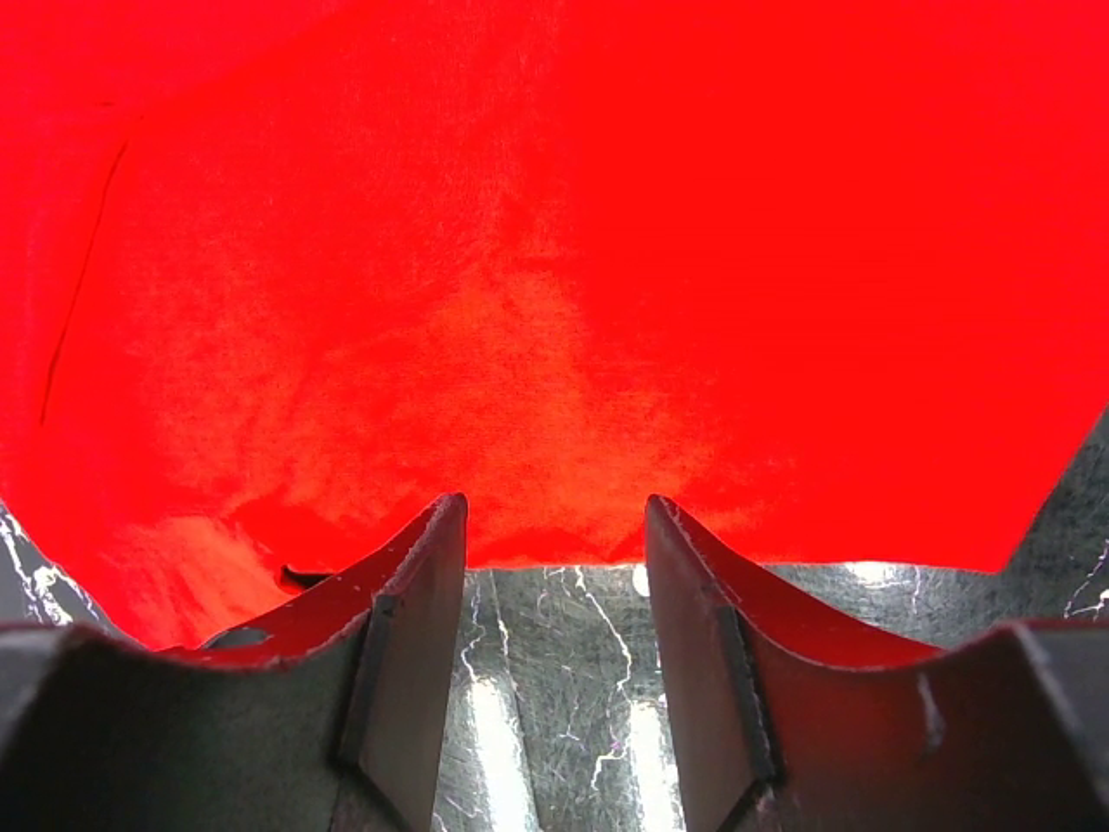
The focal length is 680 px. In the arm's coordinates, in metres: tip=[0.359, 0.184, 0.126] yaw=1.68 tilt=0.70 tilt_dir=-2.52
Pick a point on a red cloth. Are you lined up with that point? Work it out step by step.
Red cloth: pixel (759, 260)
Where the gripper would land if lowered straight down: (674, 397)
Offset right in the picture ≈ 0.028 m
Offset up in the picture ≈ 0.049 m
Picture right, in the arm's axes = (cos(yaw), sin(yaw)) = (cos(1.68), sin(1.68)) = (-0.109, 0.994)
Picture up, in the arm's axes = (-sin(yaw), cos(yaw)) = (-0.994, -0.109)
Move = offset right × picture right + offset up × picture up = 0.028 × (-0.109, 0.994) + 0.049 × (-0.994, -0.109) = (-0.052, 0.022) m
New position = tip + move = (0.359, 0.184) + (-0.052, 0.022) = (0.307, 0.206) m
Distance to move = √((-0.052)² + 0.022²) = 0.056 m
Lined up (within 0.02 m)? 0.056 ≥ 0.02, so no
